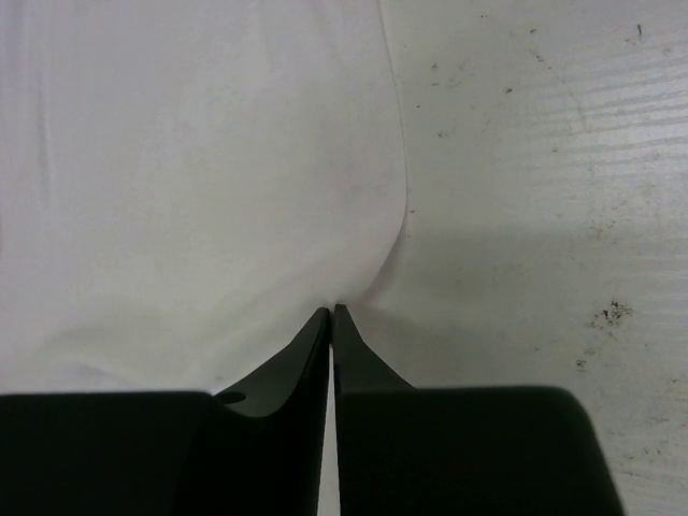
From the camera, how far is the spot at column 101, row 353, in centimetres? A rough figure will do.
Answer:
27 centimetres
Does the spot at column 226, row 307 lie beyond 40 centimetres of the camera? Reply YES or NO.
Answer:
NO
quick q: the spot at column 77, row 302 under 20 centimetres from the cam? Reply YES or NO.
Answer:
NO
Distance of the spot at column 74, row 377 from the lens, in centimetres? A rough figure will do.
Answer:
29 centimetres
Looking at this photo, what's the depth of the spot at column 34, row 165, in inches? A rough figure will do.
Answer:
11 inches
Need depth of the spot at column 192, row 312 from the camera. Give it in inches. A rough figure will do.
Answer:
9 inches
